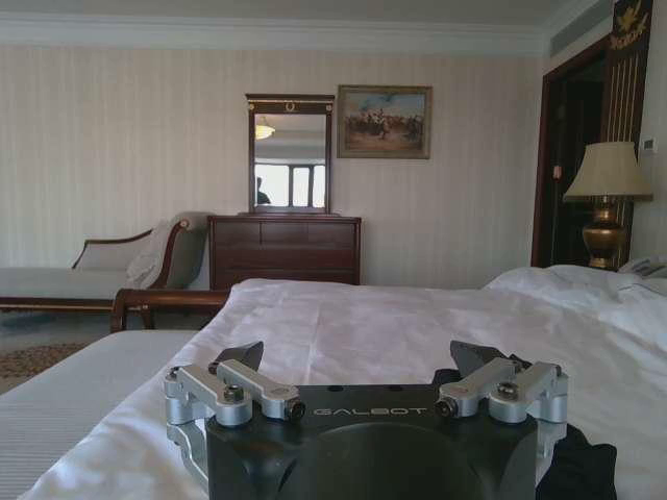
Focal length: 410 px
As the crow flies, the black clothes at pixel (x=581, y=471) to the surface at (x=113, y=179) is 384.4 cm.
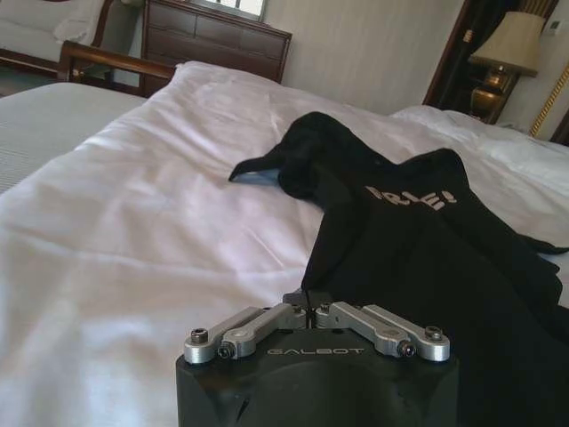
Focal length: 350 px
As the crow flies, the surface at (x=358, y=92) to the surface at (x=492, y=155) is 260.2 cm.
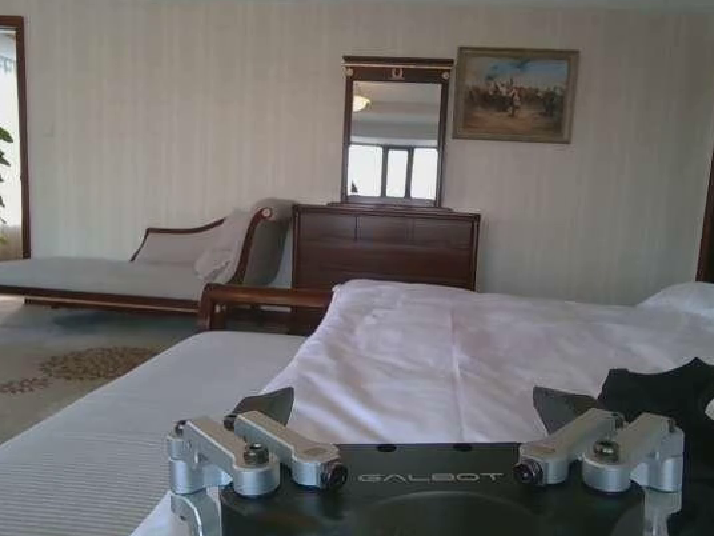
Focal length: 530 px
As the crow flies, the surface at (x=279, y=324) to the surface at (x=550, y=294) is 190.7 cm.
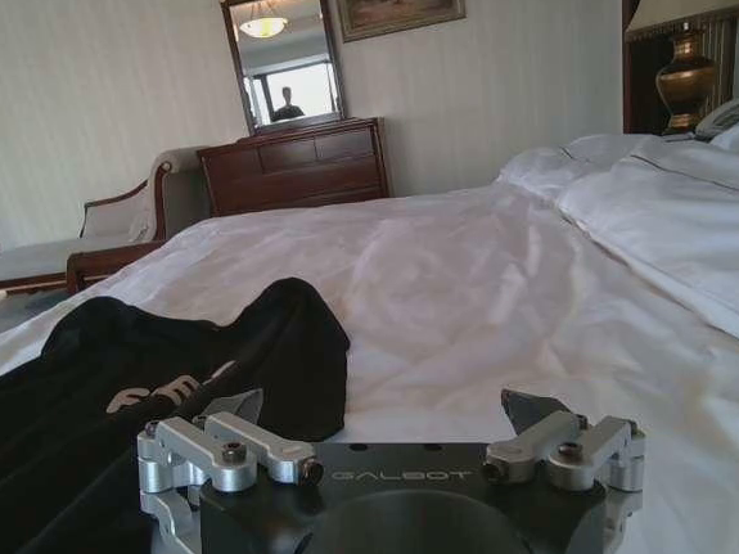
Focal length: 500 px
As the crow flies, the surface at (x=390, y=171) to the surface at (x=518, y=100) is 95.5 cm.
